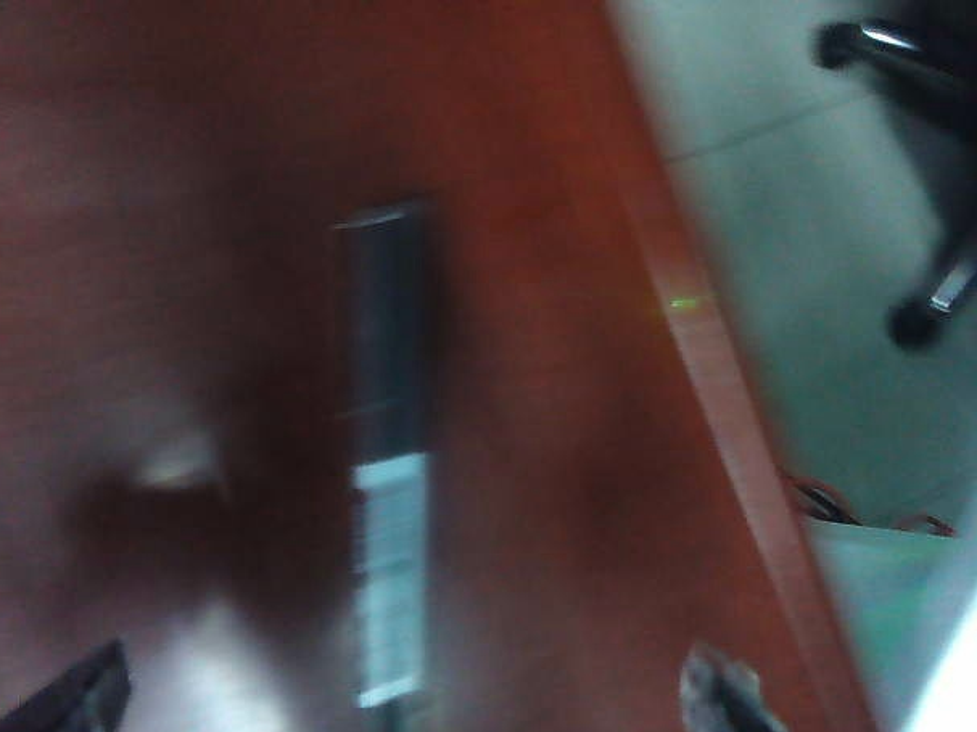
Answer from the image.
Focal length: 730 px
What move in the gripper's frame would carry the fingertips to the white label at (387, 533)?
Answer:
left by 1.3 centimetres; down by 3.6 centimetres; forward by 7.2 centimetres
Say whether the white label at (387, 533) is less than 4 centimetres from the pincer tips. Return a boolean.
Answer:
false
